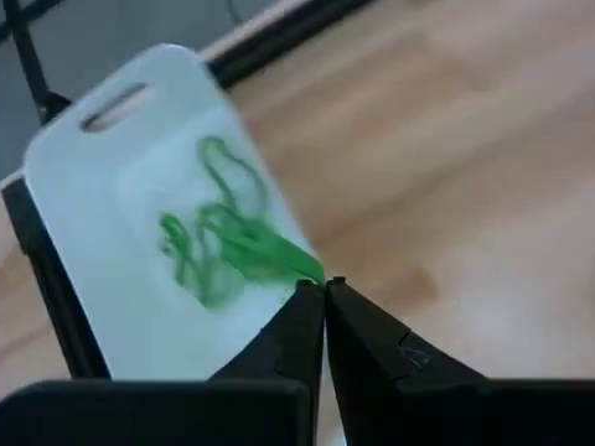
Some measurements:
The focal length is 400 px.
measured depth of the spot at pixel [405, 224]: 28.2 centimeters
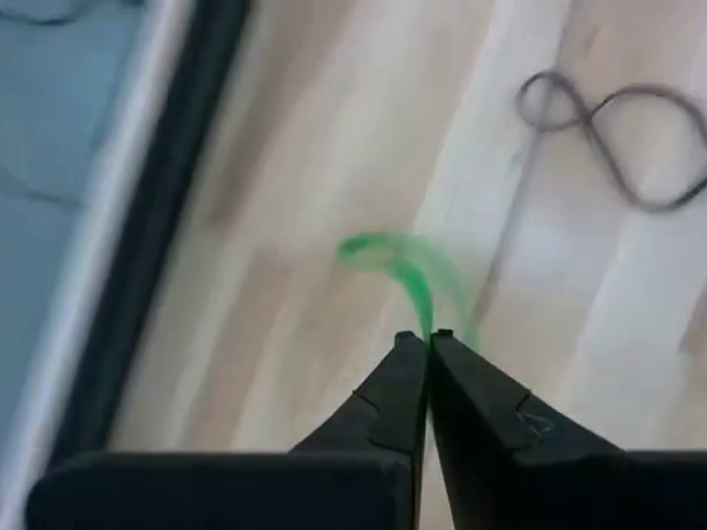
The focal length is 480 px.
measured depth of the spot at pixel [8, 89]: 20.7 centimeters
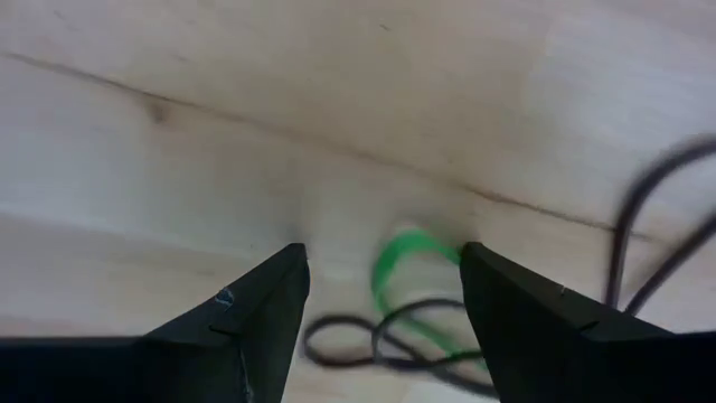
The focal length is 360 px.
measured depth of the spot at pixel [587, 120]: 9.3 centimeters
